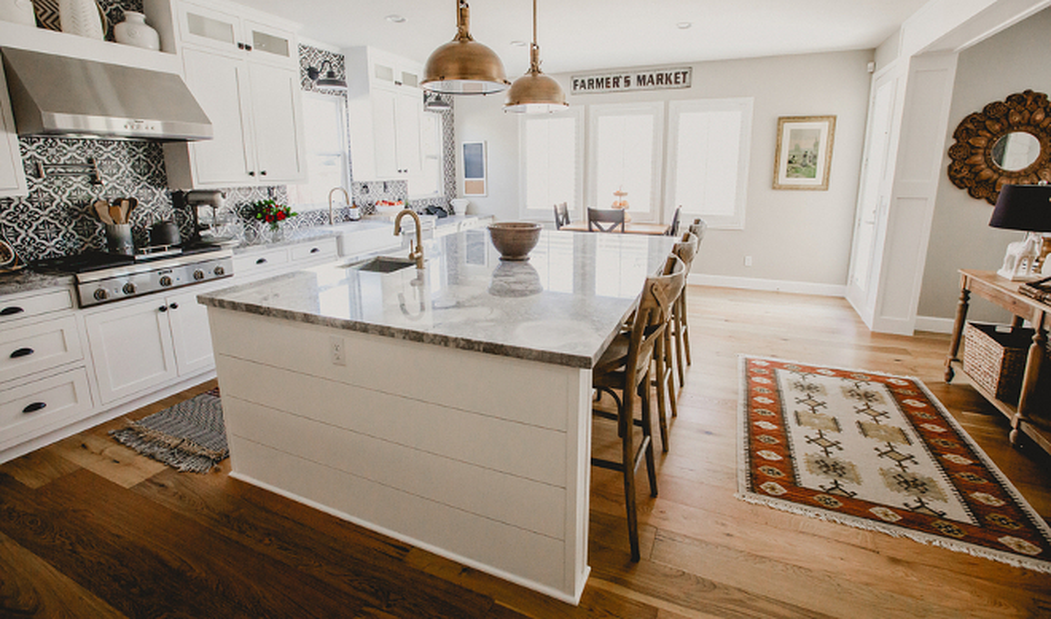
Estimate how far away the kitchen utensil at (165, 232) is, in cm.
334.6
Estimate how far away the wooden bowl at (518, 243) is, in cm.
282.6
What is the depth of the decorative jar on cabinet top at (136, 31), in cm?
332.3
